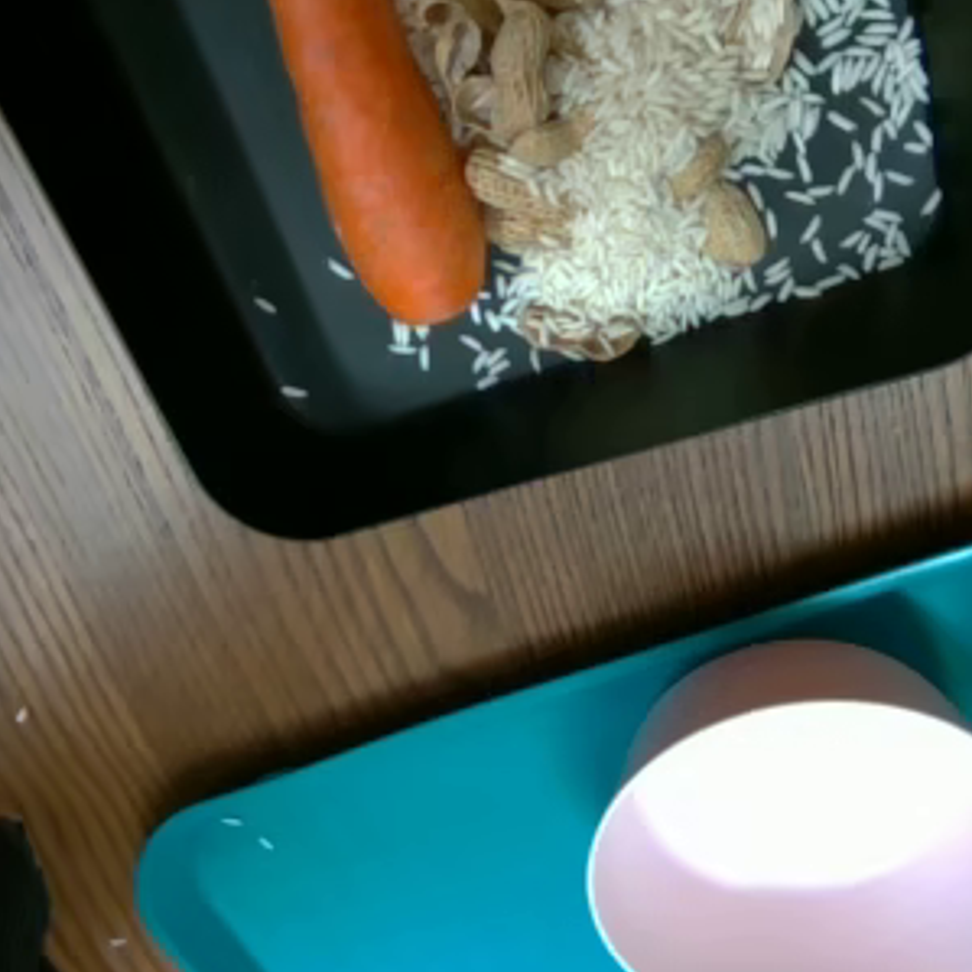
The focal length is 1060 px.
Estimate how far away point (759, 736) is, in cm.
30.8
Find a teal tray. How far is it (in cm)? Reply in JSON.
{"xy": [365, 889], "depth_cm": 34.9}
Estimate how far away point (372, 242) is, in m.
0.224
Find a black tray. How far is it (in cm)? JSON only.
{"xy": [105, 8], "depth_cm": 22.7}
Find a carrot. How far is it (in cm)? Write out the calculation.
Pixel: (388, 160)
Opposite edges: (307, 131), (427, 89)
Size in the image = sqrt((427 - 307)^2 + (131 - 89)^2) = 127 px
Real size: about 2.6 cm
Depth = focal length * real size / size in the image = 1060 * 2.6 / 127 = 21.7 cm
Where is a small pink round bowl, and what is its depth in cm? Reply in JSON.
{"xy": [820, 856], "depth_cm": 32.4}
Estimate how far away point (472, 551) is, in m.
0.291
